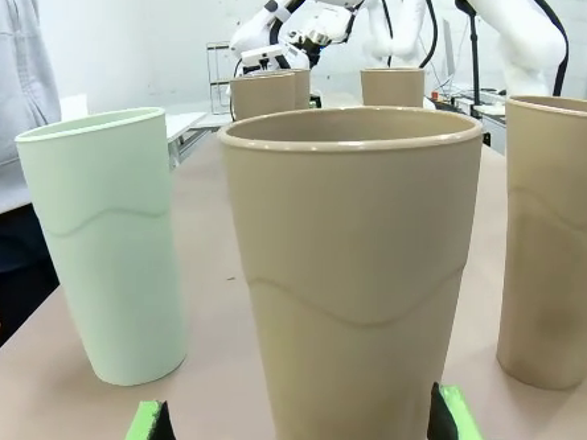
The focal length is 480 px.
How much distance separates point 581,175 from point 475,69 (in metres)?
2.31

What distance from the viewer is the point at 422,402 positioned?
0.16 m

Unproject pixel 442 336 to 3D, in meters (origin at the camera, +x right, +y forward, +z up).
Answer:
(0.050, 0.152, -0.038)

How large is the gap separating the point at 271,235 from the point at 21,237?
0.61 m

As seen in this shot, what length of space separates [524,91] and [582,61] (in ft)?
11.73

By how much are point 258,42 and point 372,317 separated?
84.6 cm

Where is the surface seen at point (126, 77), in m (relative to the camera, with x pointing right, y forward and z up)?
(-1.108, 3.015, 0.983)

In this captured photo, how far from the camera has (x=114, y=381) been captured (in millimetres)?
274

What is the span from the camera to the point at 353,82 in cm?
330.9

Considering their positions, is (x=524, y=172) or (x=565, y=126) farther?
(x=524, y=172)

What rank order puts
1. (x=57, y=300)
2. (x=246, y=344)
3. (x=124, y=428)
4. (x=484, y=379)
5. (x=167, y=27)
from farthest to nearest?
1. (x=167, y=27)
2. (x=57, y=300)
3. (x=246, y=344)
4. (x=484, y=379)
5. (x=124, y=428)

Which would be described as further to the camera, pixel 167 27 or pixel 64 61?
pixel 167 27

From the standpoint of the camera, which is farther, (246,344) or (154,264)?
(246,344)

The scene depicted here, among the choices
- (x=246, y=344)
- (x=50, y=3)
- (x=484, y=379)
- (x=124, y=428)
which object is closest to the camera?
(x=124, y=428)

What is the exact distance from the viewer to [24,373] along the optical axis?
0.28m

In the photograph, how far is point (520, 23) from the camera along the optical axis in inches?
35.34

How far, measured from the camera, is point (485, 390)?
24.8cm

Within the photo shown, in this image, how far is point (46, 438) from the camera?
8.89 inches

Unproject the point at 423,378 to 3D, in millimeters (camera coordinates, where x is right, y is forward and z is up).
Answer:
(45, 153, -53)

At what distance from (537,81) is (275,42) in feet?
1.90

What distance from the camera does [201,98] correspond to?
12.350 feet

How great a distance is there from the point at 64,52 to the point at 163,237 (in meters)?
2.28

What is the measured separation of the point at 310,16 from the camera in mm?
2195
